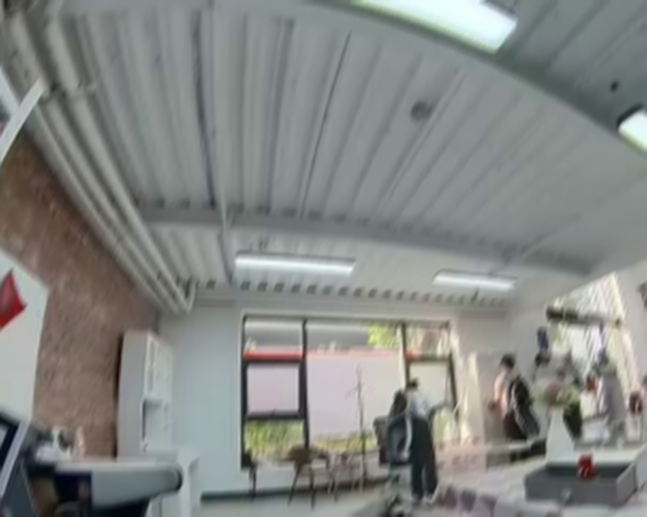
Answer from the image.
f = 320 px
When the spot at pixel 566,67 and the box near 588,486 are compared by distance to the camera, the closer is the box near 588,486.
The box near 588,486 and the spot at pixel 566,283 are 497 cm apart.
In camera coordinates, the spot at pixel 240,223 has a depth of 312 cm.
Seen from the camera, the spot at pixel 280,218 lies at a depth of 320 cm.
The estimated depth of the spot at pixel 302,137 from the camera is 241 cm.
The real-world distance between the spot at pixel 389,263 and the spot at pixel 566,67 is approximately 295 cm.
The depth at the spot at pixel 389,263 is 417 cm.
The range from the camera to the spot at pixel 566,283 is 418 cm.
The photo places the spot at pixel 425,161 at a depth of 254 cm.
